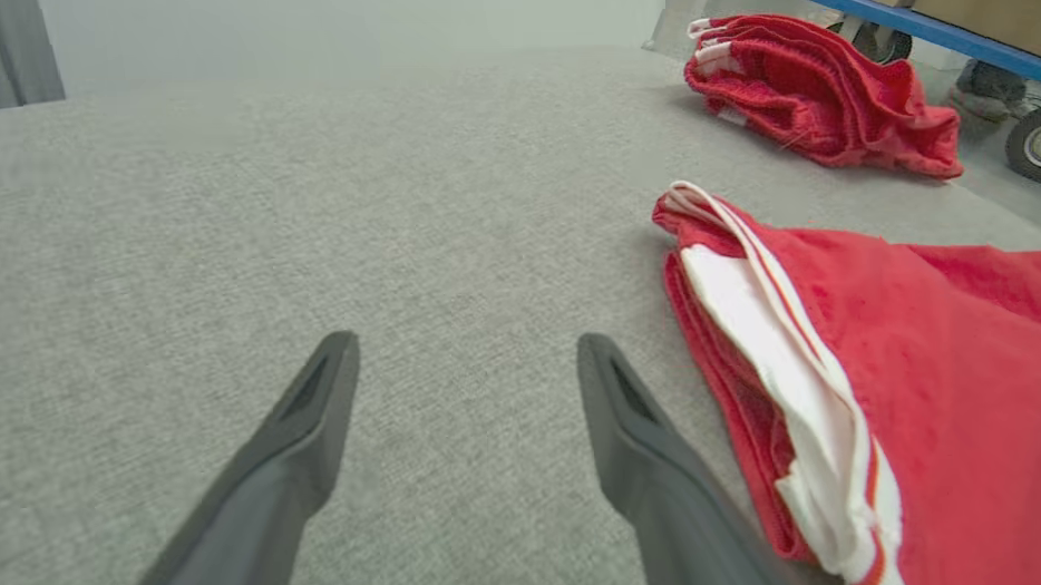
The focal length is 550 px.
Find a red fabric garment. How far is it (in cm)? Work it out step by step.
Position in the image: (780, 75)
Edge pixels: (697, 46), (955, 148)
Apparent size = sqrt((955 - 697)^2 + (148 - 46)^2) = 277 px
True size: about 17.0 cm
Depth = focal length * true size / apparent size = 550 * 17.0 / 277 = 33.8 cm
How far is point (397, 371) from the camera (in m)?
0.151
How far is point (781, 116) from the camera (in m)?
0.323
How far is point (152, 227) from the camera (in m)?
0.179
